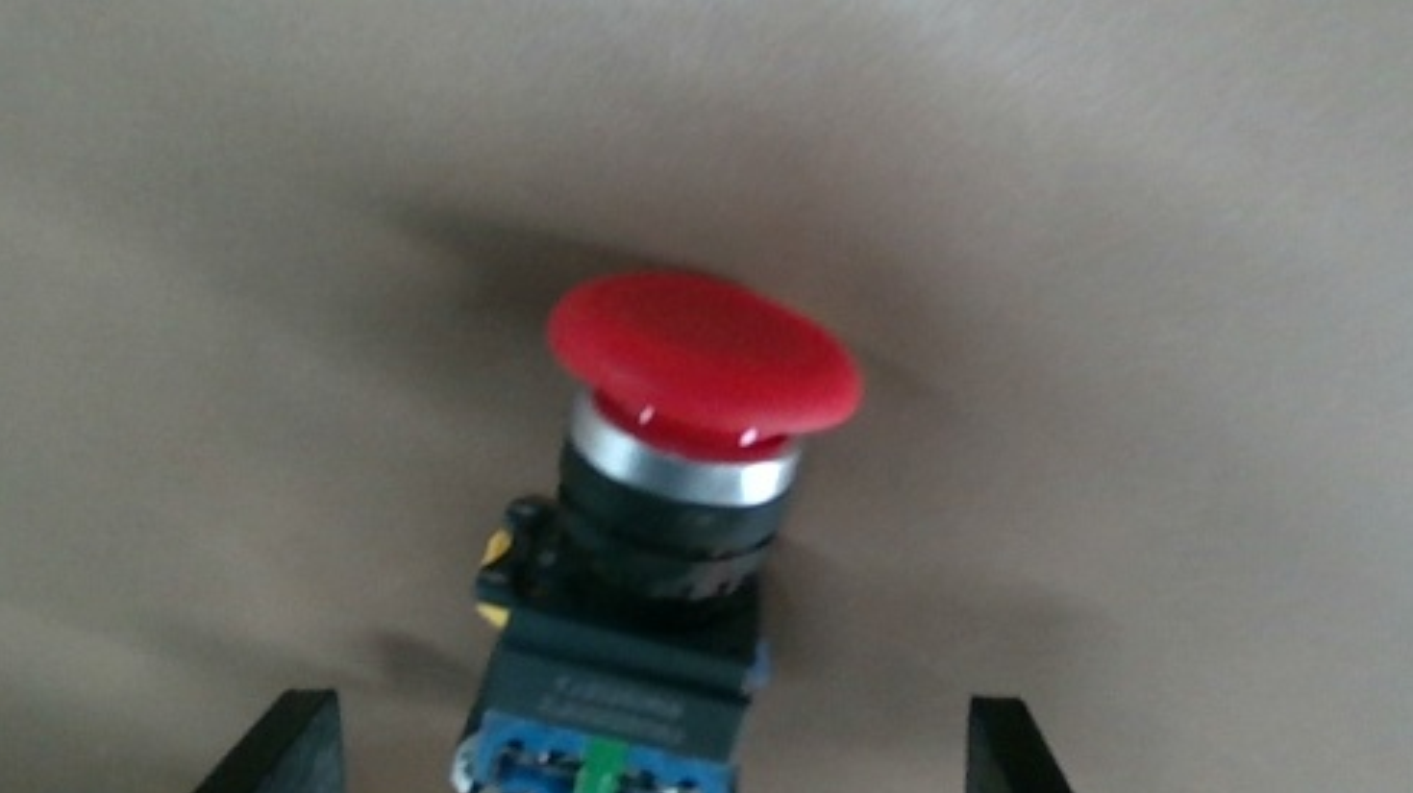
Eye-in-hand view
Question: What does the small red-capped push button at (696,364) measure across (m)? Round it.
Answer: Best guess: 0.04 m.

